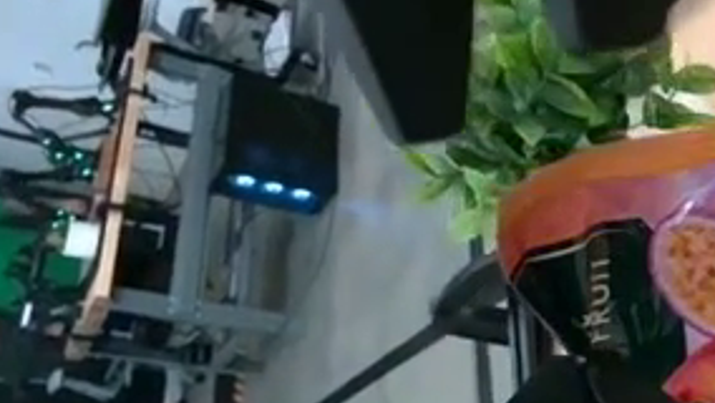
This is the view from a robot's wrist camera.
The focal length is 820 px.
the spot at (x=303, y=129) or the spot at (x=640, y=112) farther away ... the spot at (x=303, y=129)
the spot at (x=39, y=18) distance from viewpoint ... 3.9 meters
z offset the spot at (x=28, y=51) from the spot at (x=416, y=265) ... 1.2 meters
deeper of the spot at (x=663, y=215) and the spot at (x=202, y=318) ... the spot at (x=202, y=318)
distance between the spot at (x=416, y=265) and the spot at (x=39, y=18) ... 2.2 meters
